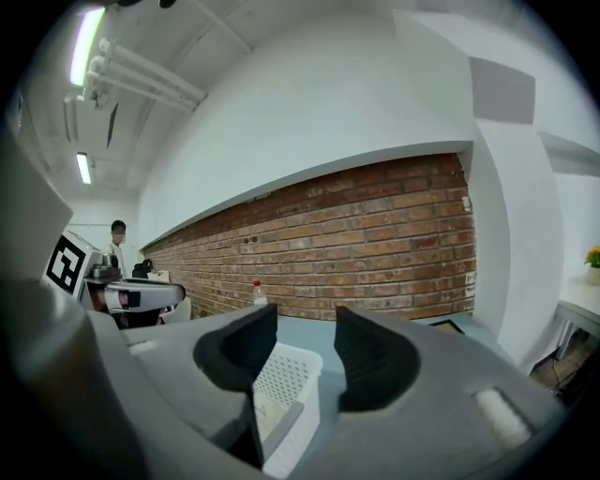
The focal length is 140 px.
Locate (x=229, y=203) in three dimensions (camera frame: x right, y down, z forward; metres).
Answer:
(-0.428, -0.188, 0.769)

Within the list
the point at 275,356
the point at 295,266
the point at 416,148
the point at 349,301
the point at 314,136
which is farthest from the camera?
the point at 295,266

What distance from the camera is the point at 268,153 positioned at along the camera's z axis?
1.927 feet

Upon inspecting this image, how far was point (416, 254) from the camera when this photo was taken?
18.42 inches

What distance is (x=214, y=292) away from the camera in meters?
0.999

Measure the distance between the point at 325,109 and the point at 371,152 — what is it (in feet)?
0.932

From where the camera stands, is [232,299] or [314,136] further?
[232,299]

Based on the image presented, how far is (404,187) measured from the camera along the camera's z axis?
483 millimetres

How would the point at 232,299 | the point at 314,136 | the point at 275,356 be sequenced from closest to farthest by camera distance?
the point at 275,356 < the point at 314,136 < the point at 232,299

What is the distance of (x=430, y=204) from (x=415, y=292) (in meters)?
0.356

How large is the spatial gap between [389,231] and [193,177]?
1.331 m

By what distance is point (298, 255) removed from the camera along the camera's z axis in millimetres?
682

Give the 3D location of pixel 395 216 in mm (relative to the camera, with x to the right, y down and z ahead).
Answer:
(372, -79, 504)

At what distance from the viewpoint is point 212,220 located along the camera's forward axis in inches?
38.85

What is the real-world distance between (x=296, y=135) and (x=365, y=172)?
0.332 m

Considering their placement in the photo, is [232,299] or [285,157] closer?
[285,157]

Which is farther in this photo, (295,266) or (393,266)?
(295,266)

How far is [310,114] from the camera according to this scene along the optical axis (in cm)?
49.9

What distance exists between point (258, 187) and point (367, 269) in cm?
60.1

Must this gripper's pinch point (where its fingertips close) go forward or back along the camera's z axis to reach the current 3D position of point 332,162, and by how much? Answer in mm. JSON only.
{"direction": "forward", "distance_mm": 373}

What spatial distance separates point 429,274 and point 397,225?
0.243 m

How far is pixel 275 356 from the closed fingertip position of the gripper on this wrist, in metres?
0.217

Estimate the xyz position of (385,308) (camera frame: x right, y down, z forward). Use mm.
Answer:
(357, 311, 513)

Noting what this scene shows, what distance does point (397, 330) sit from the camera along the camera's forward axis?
6.1cm

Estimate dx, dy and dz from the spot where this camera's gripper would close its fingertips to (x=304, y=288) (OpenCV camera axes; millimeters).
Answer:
(18, 205, 565)

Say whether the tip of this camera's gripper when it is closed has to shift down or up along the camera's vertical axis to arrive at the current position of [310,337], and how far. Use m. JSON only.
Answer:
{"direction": "down", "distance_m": 0.368}

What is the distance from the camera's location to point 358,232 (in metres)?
0.566
